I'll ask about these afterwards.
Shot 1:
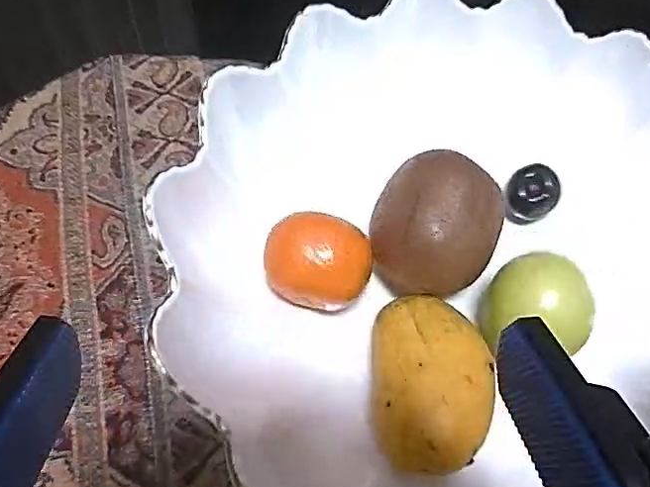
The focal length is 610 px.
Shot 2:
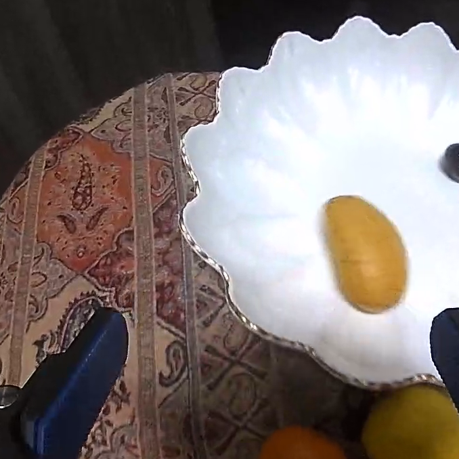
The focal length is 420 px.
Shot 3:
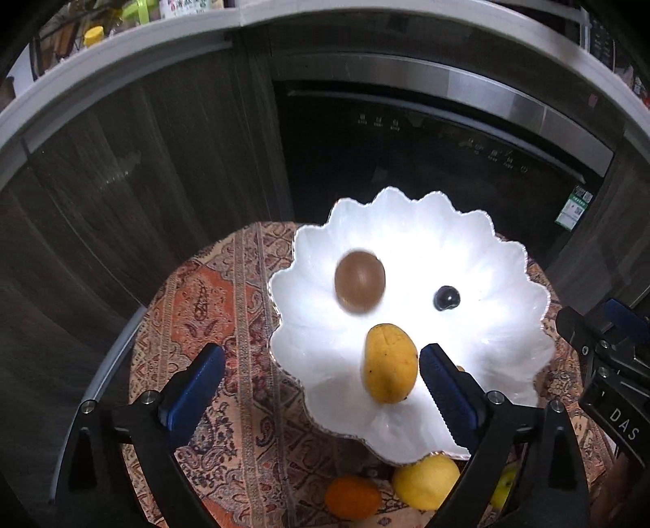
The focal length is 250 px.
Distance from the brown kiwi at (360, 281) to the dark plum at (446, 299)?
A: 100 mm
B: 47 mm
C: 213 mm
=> A
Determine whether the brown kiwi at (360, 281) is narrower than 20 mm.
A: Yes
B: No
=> B
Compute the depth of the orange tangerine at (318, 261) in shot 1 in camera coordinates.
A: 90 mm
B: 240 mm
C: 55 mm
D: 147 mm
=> B
